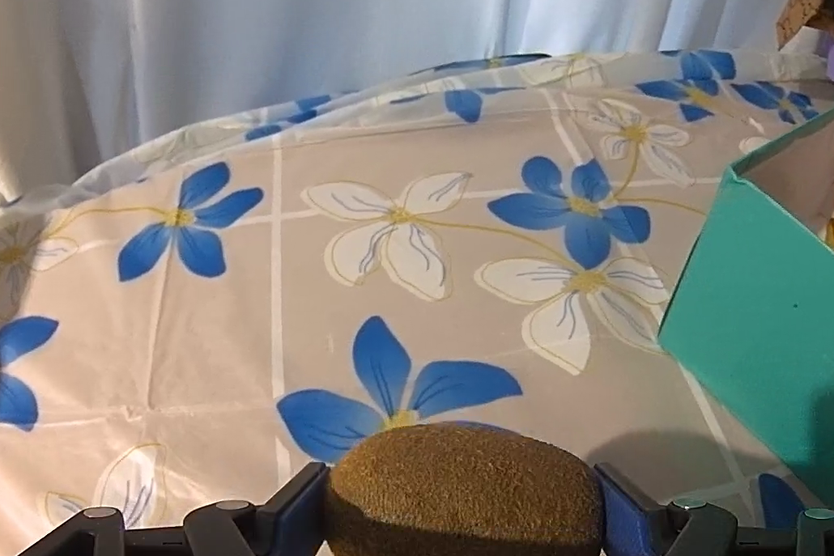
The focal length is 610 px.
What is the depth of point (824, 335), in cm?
21.1
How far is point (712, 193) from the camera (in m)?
0.391
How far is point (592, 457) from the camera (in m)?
0.260
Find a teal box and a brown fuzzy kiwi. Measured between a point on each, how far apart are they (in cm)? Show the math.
Teal box: pixel (821, 362), depth ≈ 21.7 cm
Brown fuzzy kiwi: pixel (465, 515), depth ≈ 12.2 cm
Gap in the image plane ≈ 15.0 cm
Depth gap = 21.7 - 12.2 = 9.5 cm
Distance = sqrt(gap in the image plane^2 + depth gap^2) = sqrt(15.0^2 + 9.5^2) = 17.8 cm
